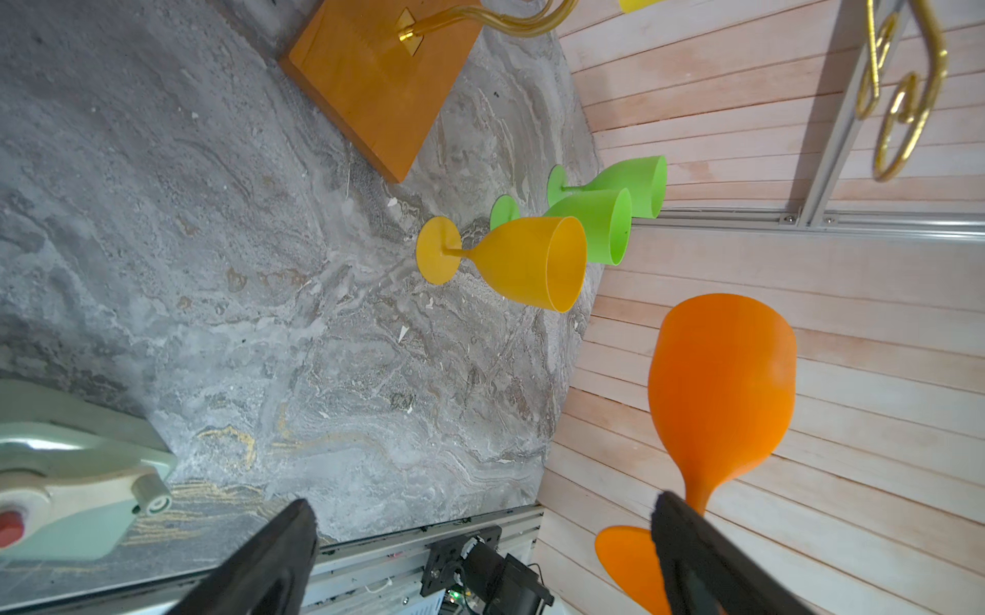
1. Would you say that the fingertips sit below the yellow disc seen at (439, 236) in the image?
yes
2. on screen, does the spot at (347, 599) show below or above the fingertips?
below
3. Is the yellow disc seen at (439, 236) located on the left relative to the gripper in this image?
yes
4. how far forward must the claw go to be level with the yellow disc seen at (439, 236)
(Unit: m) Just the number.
0.330
